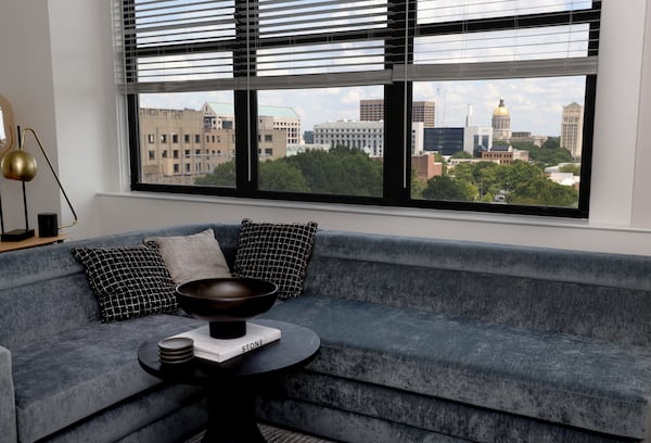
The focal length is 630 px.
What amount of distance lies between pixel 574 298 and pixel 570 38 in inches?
48.9

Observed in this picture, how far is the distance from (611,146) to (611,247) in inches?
18.4

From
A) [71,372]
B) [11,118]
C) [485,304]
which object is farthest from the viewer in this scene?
[11,118]

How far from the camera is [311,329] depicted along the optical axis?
2.58m

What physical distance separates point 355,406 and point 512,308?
82 centimetres

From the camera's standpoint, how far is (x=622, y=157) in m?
2.88

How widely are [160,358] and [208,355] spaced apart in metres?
0.16

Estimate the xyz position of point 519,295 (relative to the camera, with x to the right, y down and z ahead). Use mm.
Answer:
(833, 319, 2701)

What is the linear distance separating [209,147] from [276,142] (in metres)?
0.53

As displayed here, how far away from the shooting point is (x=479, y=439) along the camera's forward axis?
2201 millimetres

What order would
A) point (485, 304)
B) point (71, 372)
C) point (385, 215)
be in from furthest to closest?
point (385, 215) → point (485, 304) → point (71, 372)

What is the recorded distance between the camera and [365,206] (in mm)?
3611

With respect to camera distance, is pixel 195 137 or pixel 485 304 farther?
pixel 195 137

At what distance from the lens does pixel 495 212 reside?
3256mm

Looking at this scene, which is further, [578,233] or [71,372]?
[578,233]

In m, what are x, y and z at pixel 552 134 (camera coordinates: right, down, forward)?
(1.12, -0.43, 3.10)

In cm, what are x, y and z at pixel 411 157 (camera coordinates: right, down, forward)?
(48, -35, 349)

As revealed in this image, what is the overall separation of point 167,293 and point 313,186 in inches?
50.5

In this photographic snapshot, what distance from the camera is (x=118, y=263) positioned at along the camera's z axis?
279 cm

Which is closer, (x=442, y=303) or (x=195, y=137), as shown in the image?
(x=442, y=303)

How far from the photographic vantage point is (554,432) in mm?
2086

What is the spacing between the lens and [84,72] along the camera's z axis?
436 centimetres

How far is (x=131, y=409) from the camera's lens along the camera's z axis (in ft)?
7.34
